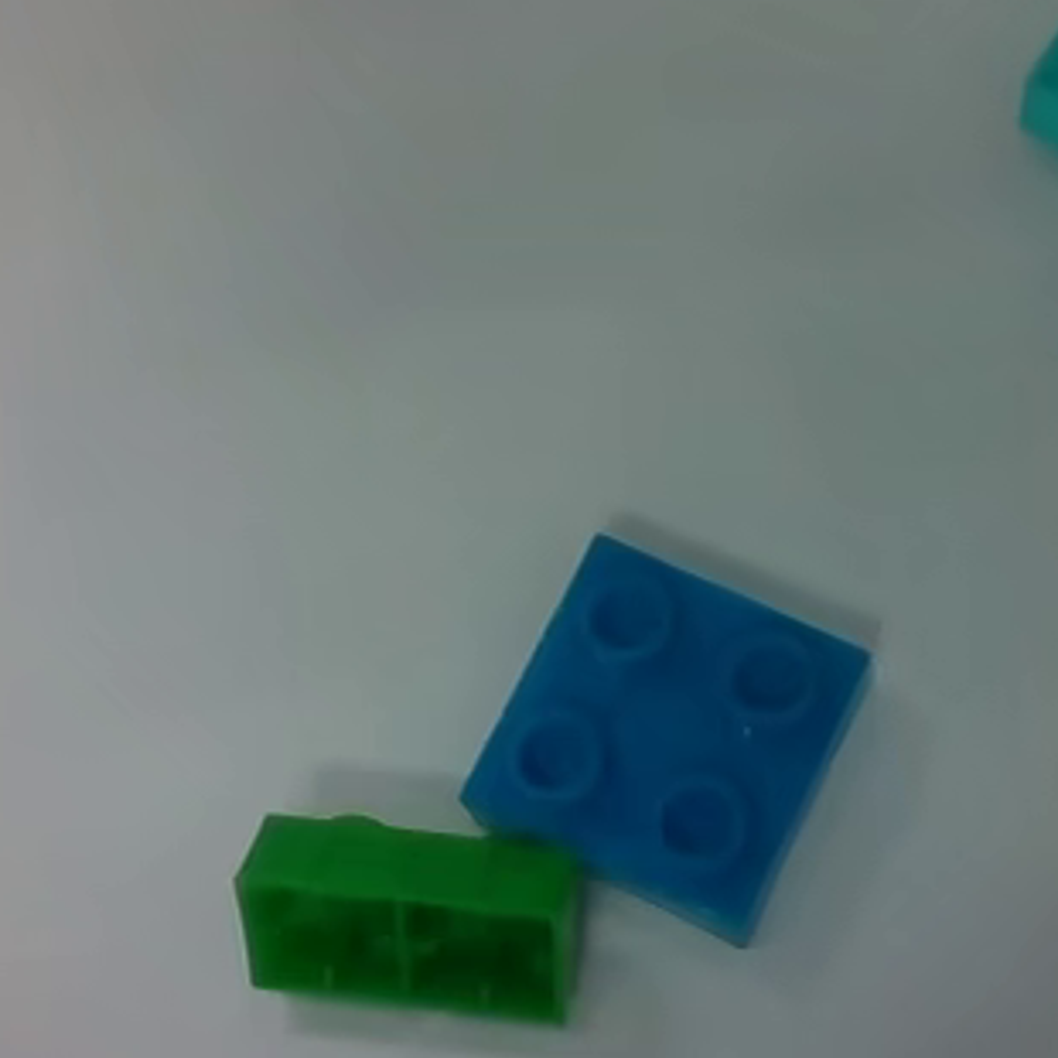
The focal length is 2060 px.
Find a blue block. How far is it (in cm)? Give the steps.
Pixel: (677, 715)
Edge pixels: (527, 669), (809, 800)
Span in the image = sqrt((809 - 527)^2 + (800 - 669)^2) = 311 px
Actual span: about 3.0 cm
Distance = focal length * actual span / span in the image = 2060 * 3.0 / 311 = 19.9 cm
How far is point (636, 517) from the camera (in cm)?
21.8
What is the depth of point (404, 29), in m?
0.239
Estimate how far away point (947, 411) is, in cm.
21.9
